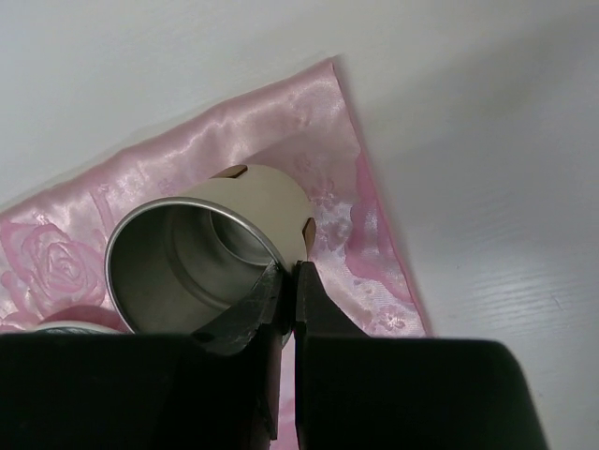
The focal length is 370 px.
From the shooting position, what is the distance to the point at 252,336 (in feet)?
0.25

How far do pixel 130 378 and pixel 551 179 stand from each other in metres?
0.22

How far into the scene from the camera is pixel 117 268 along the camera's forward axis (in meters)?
0.15

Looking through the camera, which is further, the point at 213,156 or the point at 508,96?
the point at 213,156

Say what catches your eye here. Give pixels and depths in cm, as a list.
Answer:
- cup [211,252]: 19.4 cm

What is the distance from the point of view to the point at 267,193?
16.7 centimetres

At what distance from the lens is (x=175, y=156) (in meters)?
0.22

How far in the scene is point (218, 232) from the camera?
0.20 m

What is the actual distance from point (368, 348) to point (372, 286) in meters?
0.20

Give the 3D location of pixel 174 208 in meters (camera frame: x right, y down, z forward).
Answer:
(-0.063, -0.006, 0.173)

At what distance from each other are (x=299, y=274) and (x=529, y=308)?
162 mm

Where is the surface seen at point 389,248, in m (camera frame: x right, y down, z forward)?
(0.048, 0.016, 0.216)

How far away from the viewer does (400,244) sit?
0.709ft

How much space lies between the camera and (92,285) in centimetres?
26.2

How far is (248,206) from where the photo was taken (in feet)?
0.46

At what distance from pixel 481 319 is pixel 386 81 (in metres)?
0.15
